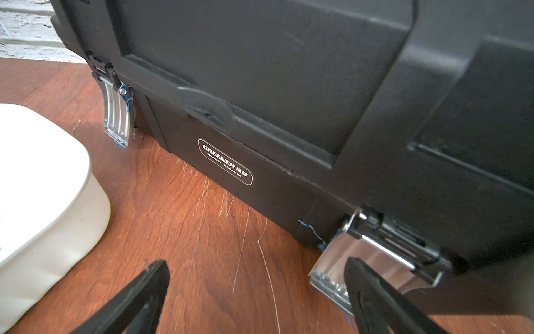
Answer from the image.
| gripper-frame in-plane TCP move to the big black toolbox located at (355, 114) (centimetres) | 3.7 right, 7.1 up |
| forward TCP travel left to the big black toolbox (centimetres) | 1.2 |
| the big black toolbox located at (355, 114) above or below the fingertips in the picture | above |
